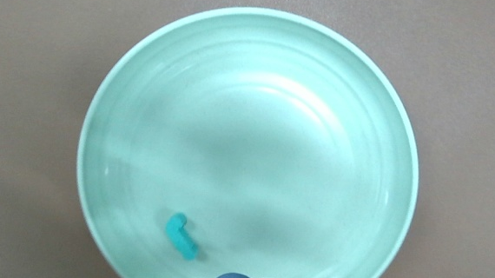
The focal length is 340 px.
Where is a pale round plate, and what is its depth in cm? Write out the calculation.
Position in the image: (245, 120)
Endpoints: (79, 149), (417, 174)
Size in the image = sqrt((417 - 79)^2 + (174 - 149)^2) = 339 px
True size ≈ 19.4 cm
Depth = focal length * true size / size in the image = 340 * 19.4 / 339 = 19.5 cm
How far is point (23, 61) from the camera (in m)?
0.21
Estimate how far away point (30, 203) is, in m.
0.23
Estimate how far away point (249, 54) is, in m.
0.19
